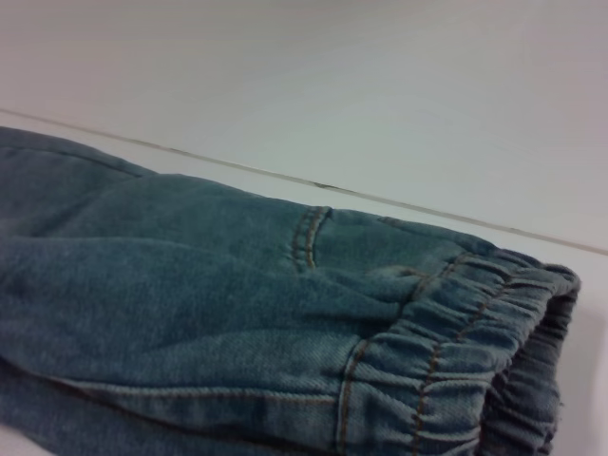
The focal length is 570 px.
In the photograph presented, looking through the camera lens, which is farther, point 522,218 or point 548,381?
point 522,218

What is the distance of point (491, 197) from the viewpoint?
1.141ft

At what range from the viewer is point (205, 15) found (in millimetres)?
660

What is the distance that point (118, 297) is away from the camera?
0.221 meters

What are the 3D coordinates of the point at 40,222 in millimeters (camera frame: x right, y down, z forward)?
(-138, -3, 296)

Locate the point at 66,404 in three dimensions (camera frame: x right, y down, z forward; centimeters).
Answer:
(-9.3, 6.7, 22.1)

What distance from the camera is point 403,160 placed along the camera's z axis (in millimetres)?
386

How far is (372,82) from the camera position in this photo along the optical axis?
1.636ft

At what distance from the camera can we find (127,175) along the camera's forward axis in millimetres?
335

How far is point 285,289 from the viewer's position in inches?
8.58

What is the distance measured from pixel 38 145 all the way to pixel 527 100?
0.361m

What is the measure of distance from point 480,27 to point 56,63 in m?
0.429

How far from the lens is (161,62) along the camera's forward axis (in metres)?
0.540

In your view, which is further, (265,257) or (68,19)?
(68,19)

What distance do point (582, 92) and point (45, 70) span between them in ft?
1.526

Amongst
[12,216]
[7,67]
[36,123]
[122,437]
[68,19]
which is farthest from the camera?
[68,19]

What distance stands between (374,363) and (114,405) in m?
0.099

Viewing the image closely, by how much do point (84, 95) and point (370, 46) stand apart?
274 millimetres

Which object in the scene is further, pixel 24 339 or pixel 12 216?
pixel 12 216

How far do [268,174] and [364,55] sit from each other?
0.236m

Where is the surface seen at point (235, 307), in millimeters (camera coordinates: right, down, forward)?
(-28, 29, 214)

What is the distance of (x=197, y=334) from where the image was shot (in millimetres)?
210

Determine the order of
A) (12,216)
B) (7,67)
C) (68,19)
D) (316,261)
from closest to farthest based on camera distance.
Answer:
(316,261) → (12,216) → (7,67) → (68,19)
